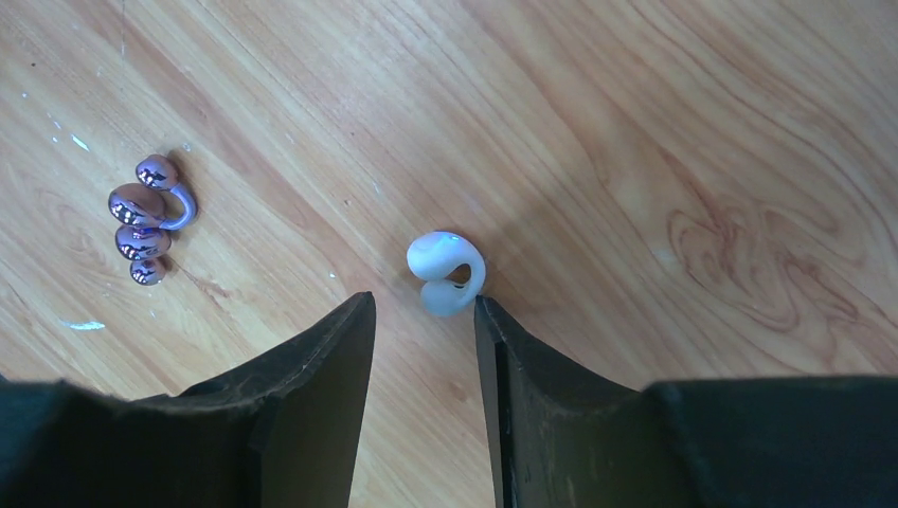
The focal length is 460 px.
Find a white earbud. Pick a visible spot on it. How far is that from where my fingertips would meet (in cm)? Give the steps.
Where the fingertips would meet: pixel (426, 306), depth ≈ 14.9 cm
White earbud: pixel (441, 251), depth ≈ 13.9 cm
Forward = object depth - fingertip depth = 13.9 - 14.9 = -1.0 cm
Right of the fingertips ≈ 0.5 cm
Down from the fingertips ≈ -1.8 cm
Straight-line distance = sqrt(forward^2 + right^2 + down^2) = sqrt((-1.0)^2 + 0.5^2 + (-1.8)^2) = 2.1 cm
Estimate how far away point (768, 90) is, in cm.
10.2
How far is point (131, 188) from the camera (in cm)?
16.6
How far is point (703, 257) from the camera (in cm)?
12.2
